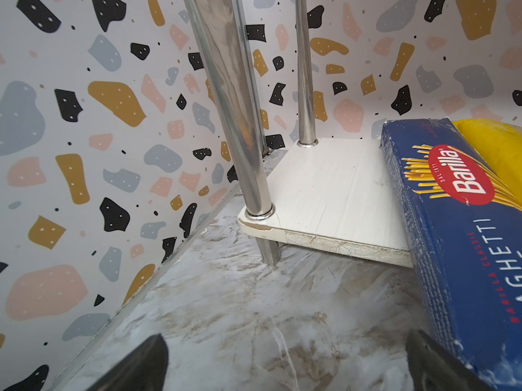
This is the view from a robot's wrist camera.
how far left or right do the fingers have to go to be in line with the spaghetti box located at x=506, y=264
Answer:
0.106 metres to the right
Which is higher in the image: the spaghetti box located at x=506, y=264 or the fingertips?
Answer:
The spaghetti box located at x=506, y=264
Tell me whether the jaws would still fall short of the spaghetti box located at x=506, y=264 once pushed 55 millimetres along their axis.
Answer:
No
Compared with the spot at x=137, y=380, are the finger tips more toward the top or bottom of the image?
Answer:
Top
